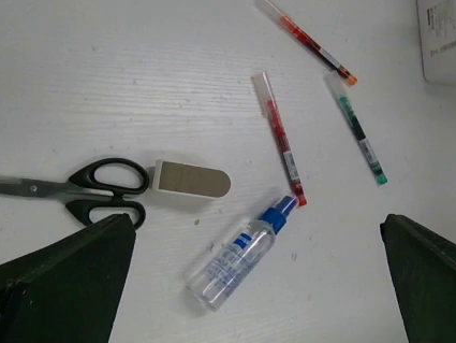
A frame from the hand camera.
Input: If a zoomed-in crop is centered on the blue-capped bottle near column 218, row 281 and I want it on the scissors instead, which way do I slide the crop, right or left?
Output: Left
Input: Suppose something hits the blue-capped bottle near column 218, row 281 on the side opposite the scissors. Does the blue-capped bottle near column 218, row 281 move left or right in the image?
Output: Left
